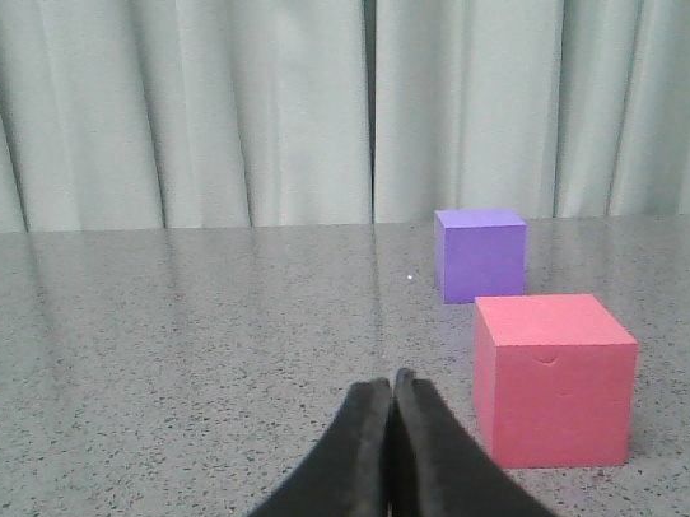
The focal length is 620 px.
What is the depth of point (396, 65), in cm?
66.3
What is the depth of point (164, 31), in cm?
64.7
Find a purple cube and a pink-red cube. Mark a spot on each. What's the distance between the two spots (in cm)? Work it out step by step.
Purple cube: at (479, 242), depth ≈ 45.7 cm
Pink-red cube: at (555, 357), depth ≈ 25.7 cm
Difference across the image ≈ 5.8 cm
Depth difference = 45.7 − 25.7 = 20.0 cm
Straight-line distance = √(difference across the image² + depth difference²) = √(5.8² + 20.0²) = 20.8 cm
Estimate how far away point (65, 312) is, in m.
0.469
